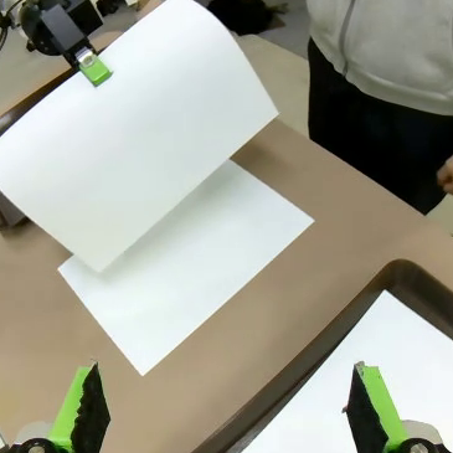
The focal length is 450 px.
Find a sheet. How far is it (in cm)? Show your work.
Pixel: (232, 225)
Opposite edges: (99, 323), (264, 185)
Size in the image = sqrt((264 - 99)^2 + (323 - 185)^2) = 215 px
Physical size ≈ 29.1 cm
Distance from the camera = focal length * physical size / size in the image = 450 * 29.1 / 215 = 60.9 cm
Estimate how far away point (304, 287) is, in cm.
53.5
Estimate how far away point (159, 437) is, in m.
0.465
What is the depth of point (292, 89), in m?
1.999
